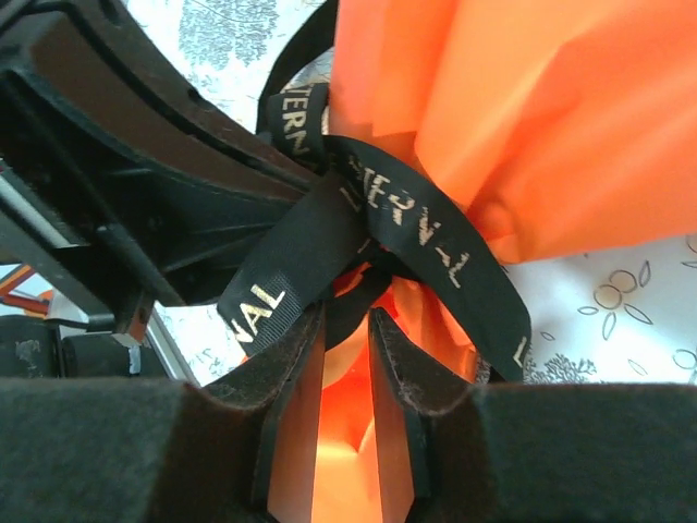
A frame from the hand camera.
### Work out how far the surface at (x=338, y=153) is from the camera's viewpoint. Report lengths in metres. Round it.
approximately 0.16 metres

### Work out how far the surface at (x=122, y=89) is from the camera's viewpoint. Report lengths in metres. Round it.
approximately 0.12 metres

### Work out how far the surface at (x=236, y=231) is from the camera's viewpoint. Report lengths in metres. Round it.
approximately 0.15 metres

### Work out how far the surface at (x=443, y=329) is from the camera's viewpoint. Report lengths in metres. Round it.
approximately 0.17 metres

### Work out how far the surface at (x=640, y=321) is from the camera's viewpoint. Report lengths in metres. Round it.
approximately 0.16 metres

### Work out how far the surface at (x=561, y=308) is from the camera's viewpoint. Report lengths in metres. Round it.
approximately 0.18 metres

